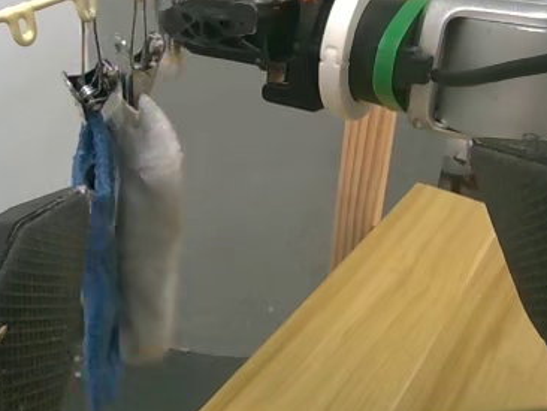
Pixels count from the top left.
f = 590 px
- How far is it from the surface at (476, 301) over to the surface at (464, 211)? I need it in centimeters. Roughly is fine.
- 15 cm
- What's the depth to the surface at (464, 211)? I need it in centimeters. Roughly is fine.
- 61 cm
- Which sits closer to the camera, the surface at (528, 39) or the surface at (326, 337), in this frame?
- the surface at (528, 39)
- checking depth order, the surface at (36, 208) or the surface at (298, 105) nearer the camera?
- the surface at (36, 208)
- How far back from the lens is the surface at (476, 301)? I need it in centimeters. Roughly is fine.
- 49 cm
